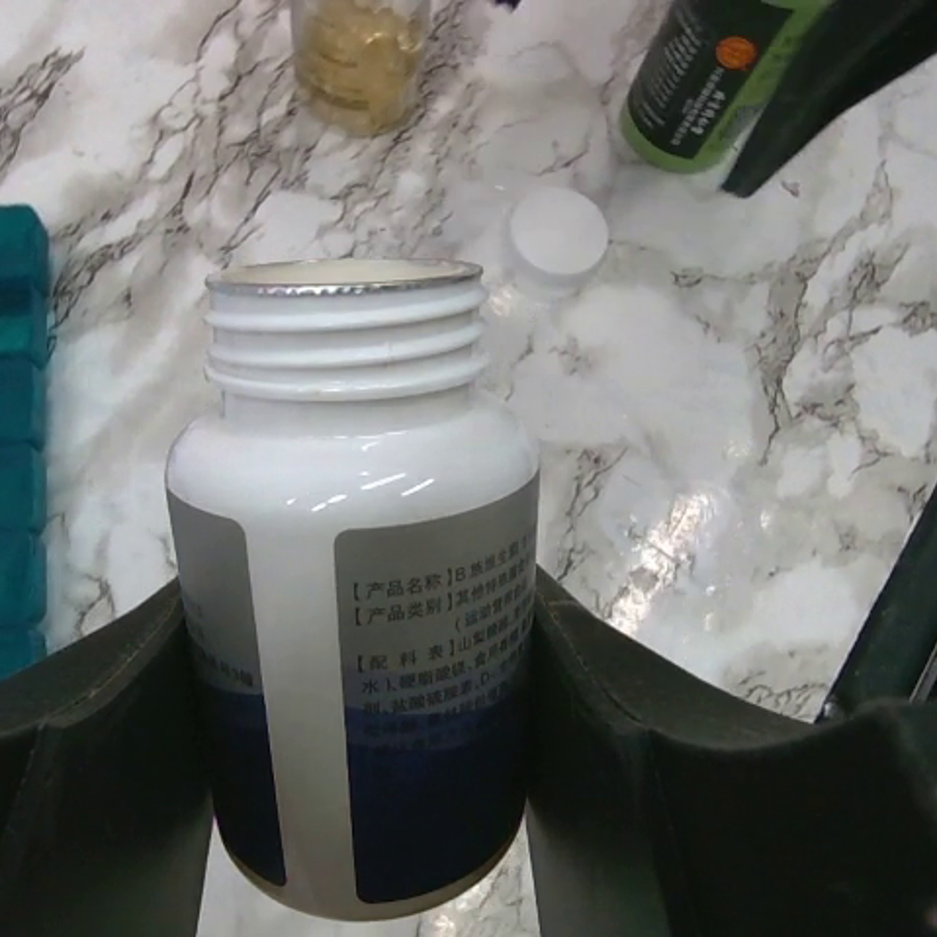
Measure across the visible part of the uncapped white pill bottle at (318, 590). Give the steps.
True span ~ 4.5 cm
Edge pixels: (182, 590), (535, 590)
Span in pixels = 535 - 182 = 353 px
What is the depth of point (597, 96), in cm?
32.6
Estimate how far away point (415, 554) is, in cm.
8.4
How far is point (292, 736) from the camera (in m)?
0.092
